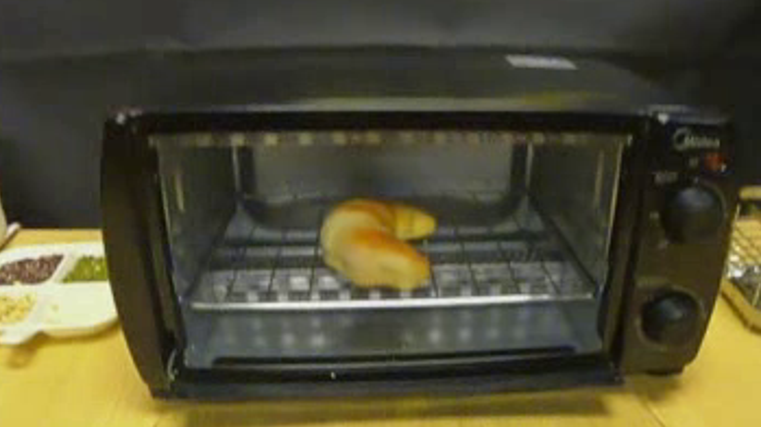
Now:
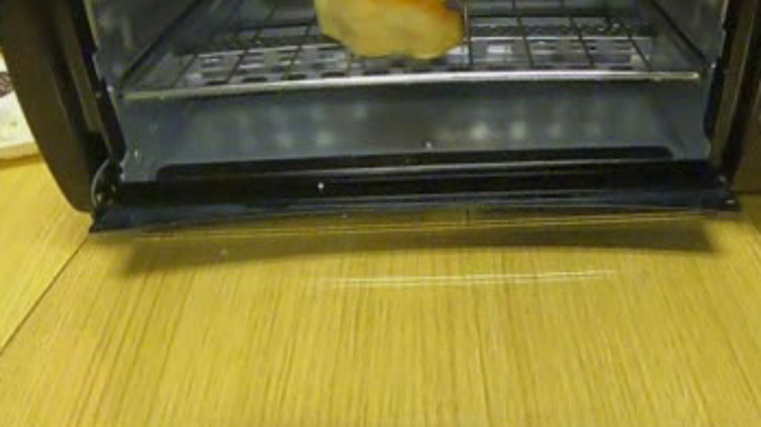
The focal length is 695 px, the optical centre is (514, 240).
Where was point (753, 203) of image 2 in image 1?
[635, 379]
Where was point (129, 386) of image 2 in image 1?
out of view
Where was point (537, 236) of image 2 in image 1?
[484, 409]
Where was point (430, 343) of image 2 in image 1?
out of view
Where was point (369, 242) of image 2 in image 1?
[365, 415]
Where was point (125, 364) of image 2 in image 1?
out of view
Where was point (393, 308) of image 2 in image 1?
out of view
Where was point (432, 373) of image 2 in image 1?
out of view
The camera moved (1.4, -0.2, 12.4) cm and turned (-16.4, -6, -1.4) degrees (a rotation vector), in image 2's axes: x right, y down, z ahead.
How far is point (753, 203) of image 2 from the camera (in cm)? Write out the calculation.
Match in image 1: (635, 379)
Lens distortion: too large to triangulate
Depth ≈ 30.5 cm
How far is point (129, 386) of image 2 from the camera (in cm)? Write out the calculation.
Match in image 1: out of view, so can't triangulate
Depth ≈ 20.9 cm
